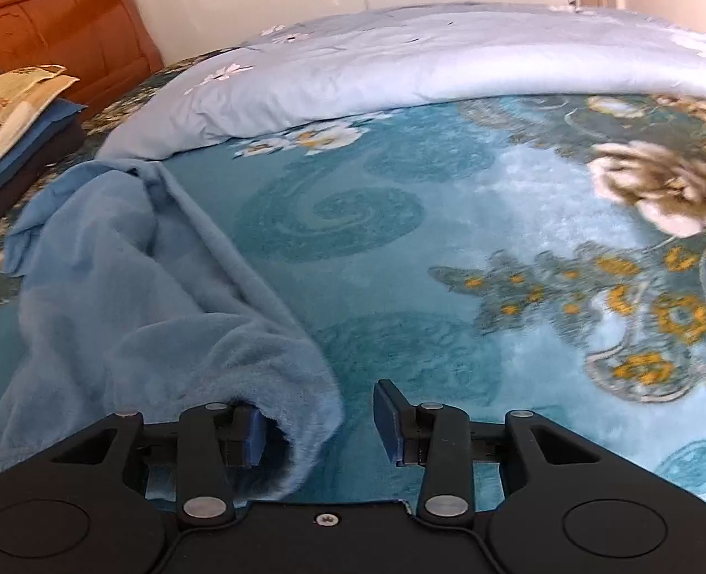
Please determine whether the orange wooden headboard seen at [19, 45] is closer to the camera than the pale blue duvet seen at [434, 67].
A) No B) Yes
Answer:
A
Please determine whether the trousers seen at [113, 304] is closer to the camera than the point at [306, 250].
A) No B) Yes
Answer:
B
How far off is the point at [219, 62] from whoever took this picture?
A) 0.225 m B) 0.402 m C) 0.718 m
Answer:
C
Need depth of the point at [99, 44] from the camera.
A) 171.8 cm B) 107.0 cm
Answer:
B
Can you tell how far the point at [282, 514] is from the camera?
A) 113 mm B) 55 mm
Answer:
B
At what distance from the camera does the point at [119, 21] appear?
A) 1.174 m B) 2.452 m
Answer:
A
